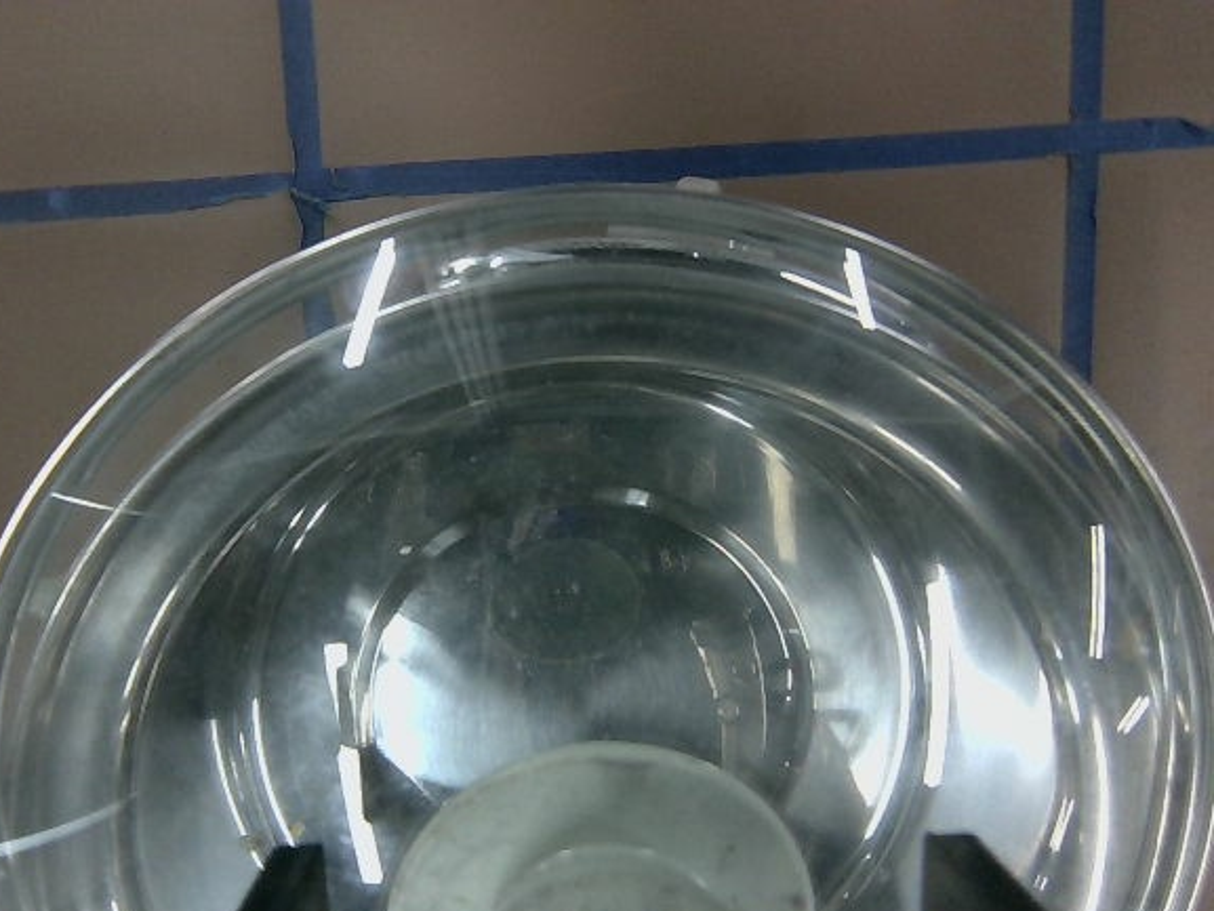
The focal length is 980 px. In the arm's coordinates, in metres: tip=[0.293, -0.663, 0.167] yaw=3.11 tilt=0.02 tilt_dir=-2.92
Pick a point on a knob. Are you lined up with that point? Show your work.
Knob: at (592, 886)
Going straight down, the gripper lands at: (617, 859)
Offset right in the picture ≈ -0.004 m
Offset up in the picture ≈ 0.005 m, ignoring height (the point only appears below the landing spot because of the viewpoint)
Picture right, in the arm's axes = (cos(yaw), sin(yaw)) = (cos(3.11), sin(3.11)) = (-1.000, 0.032)
Picture up, in the arm's axes = (-sin(yaw), cos(yaw)) = (-0.032, -1.000)
Move = offset right * picture right + offset up * picture up = -0.004 * (-1.000, 0.032) + 0.005 * (-0.032, -1.000) = (0.004, -0.005) m
Target = tip + move = (0.293, -0.663) + (0.004, -0.005) = (0.297, -0.668) m
Length of the move = sqrt(0.004^2 + (-0.005)^2) = 0.006 m
Lined up (within 0.02 m)? 0.006 < 0.02, so yes
